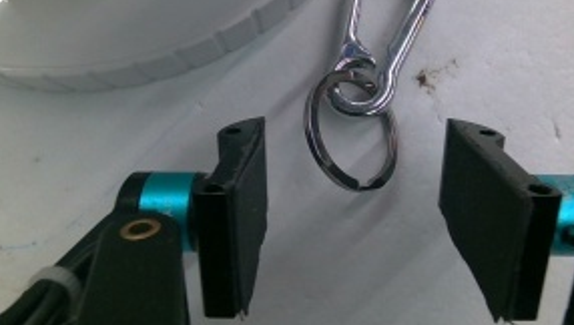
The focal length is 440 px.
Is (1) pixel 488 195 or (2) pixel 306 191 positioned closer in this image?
(1) pixel 488 195

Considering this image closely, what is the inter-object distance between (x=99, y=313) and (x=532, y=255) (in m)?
0.06

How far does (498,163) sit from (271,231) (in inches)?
2.29

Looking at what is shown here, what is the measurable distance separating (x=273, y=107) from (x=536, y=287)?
70 millimetres

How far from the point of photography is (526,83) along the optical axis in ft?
0.36

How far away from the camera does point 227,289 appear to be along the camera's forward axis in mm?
72

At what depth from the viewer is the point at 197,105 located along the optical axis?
11.1 centimetres

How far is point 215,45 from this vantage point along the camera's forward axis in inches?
4.23

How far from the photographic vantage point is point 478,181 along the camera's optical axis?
0.247ft

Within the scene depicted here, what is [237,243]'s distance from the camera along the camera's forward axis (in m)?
0.07

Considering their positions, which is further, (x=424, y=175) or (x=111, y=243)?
(x=424, y=175)

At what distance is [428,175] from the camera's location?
0.11 m

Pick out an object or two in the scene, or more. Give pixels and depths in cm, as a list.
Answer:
- shiny metal carabiner clip (396, 3): 11.1 cm

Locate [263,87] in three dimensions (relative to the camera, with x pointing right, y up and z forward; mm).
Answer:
(-6, 19, 111)

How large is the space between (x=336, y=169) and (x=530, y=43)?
2.47 inches

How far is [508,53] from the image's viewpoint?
0.11 meters

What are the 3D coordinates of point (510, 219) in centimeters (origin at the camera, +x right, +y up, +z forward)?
(3.4, -0.9, 6.4)
